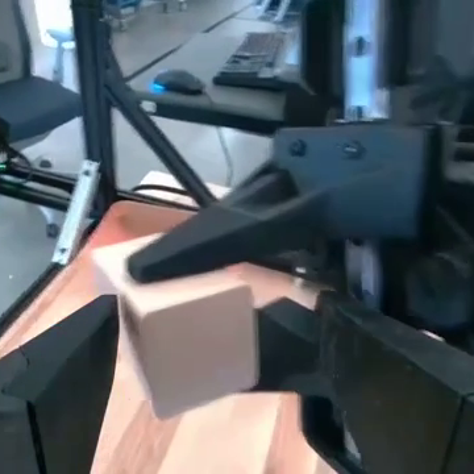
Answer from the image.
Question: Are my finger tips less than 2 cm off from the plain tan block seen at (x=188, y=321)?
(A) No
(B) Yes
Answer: (B)

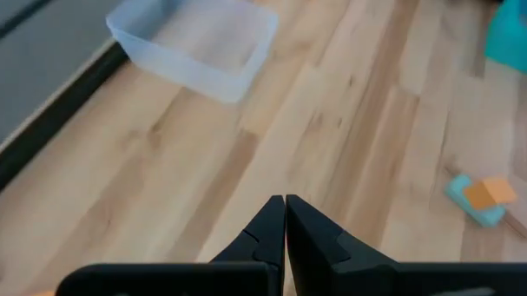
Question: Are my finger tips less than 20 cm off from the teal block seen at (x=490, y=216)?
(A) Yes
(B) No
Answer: (B)

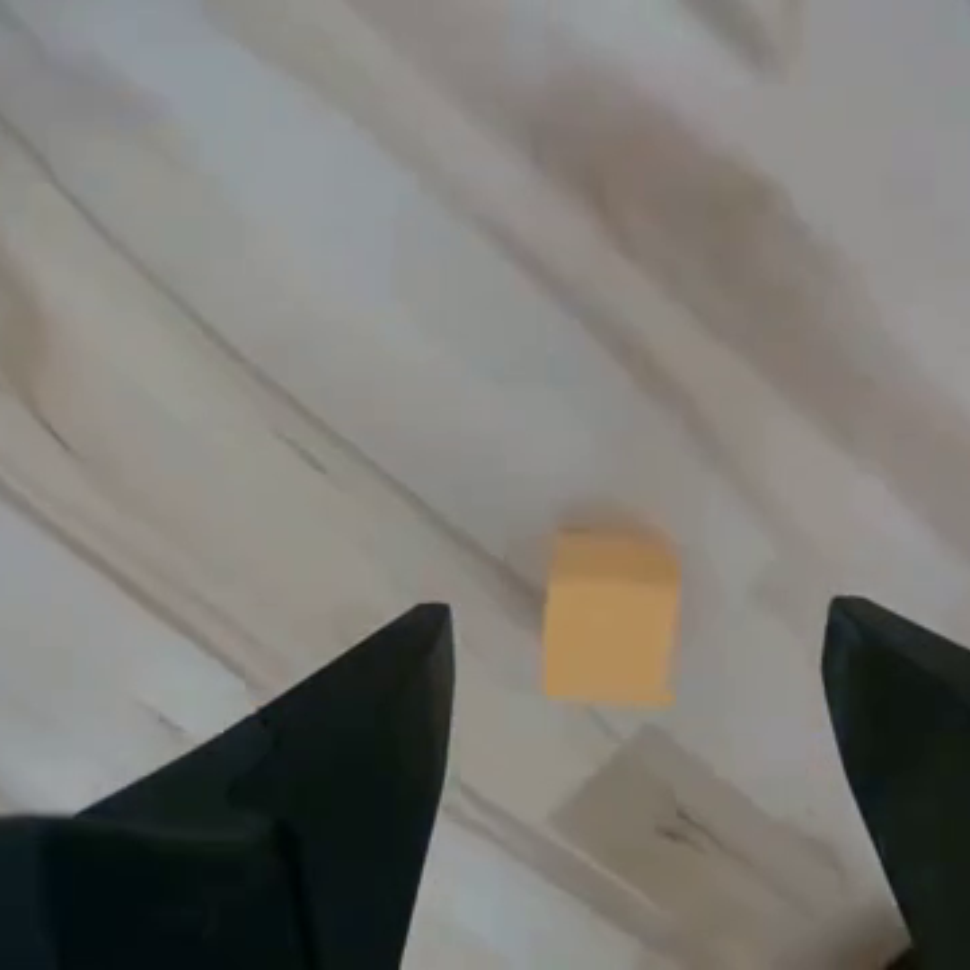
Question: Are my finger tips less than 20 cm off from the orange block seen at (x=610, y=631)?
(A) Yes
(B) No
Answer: (A)

